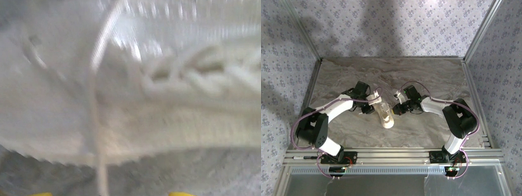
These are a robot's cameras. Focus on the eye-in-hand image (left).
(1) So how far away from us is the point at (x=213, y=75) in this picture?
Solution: About 91 mm.
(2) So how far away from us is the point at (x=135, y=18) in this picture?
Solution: About 118 mm.
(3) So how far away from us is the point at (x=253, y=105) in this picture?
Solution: About 94 mm.
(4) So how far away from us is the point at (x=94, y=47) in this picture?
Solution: About 121 mm.
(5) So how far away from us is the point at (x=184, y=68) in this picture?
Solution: About 97 mm.
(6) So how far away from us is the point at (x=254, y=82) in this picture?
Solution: About 87 mm.
